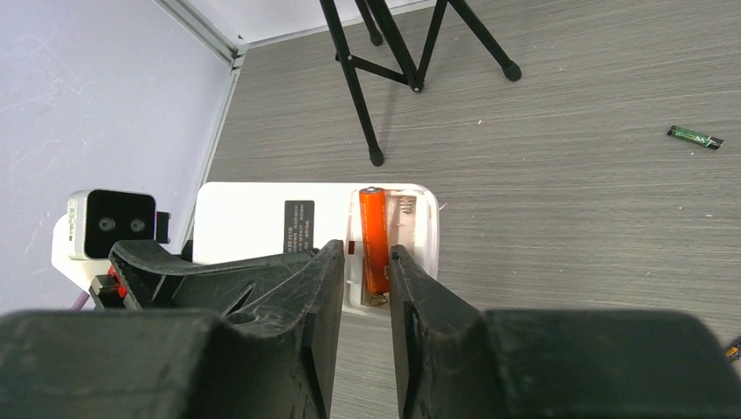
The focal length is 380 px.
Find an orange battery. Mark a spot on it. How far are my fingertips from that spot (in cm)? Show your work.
Where the fingertips would meet: at (364, 253), depth ~ 14.9 cm
Orange battery: at (371, 194), depth ~ 14.5 cm
Ahead = object depth - fingertip depth = 14.5 - 14.9 = -0.4 cm
Right of the fingertips ~ 0.3 cm
Down from the fingertips ~ -2.3 cm
Distance = sqrt(ahead**2 + right**2 + down**2) = sqrt((-0.4)**2 + 0.3**2 + (-2.3)**2) = 2.4 cm
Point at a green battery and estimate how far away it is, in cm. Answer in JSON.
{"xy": [709, 141], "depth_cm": 35.8}
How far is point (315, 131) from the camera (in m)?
0.595
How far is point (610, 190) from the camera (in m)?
0.387
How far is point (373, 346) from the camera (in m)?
0.438
